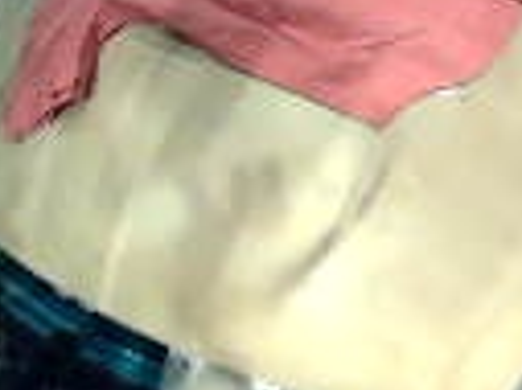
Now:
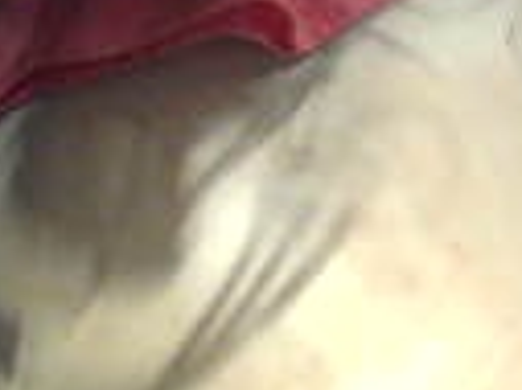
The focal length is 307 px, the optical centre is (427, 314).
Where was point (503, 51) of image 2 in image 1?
[422, 90]
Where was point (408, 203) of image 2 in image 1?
[401, 162]
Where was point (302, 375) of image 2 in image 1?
[372, 242]
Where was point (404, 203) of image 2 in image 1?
[399, 162]
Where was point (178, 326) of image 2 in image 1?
[321, 223]
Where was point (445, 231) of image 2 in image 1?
[420, 170]
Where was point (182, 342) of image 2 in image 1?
[323, 230]
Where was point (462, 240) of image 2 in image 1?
[429, 172]
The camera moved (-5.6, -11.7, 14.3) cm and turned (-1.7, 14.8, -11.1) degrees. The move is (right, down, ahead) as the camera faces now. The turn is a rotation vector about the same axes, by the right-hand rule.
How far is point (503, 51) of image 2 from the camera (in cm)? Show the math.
Same point in image 1: (422, 90)
Lens distortion: too large to triangulate
Estimated depth ≈ 9.6 cm
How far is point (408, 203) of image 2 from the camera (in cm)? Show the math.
Same point in image 1: (401, 162)
Lens distortion: too large to triangulate
Estimated depth ≈ 10.9 cm
